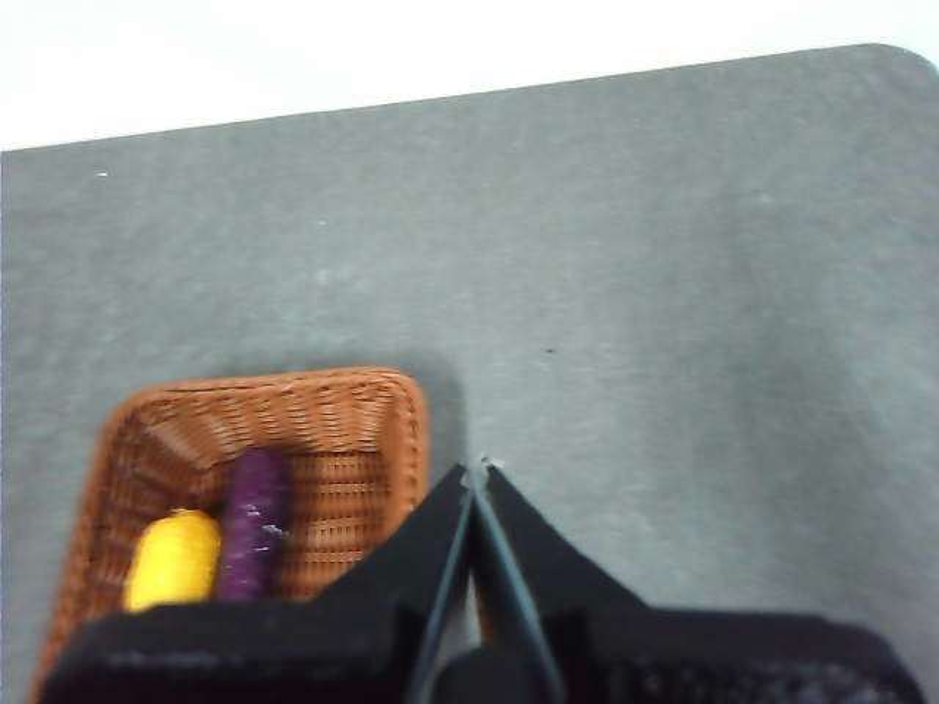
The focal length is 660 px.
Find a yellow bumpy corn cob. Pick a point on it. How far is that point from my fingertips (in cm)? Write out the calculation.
Where the fingertips would meet: at (480, 477), depth: about 13.4 cm
Yellow bumpy corn cob: at (178, 549), depth: about 36.3 cm
Ahead = object depth - fingertip depth = 36.3 - 13.4 = 22.9 cm
Right of the fingertips: about -16.5 cm
Down from the fingertips: about 8.3 cm
Distance = sqrt(ahead^2 + right^2 + down^2) = sqrt(22.9^2 + (-16.5)^2 + 8.3^2) = 29.4 cm
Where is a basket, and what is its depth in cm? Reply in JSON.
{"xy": [346, 426], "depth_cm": 41.9}
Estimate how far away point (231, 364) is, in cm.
48.3
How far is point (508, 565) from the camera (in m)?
0.090
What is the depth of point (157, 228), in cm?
55.5
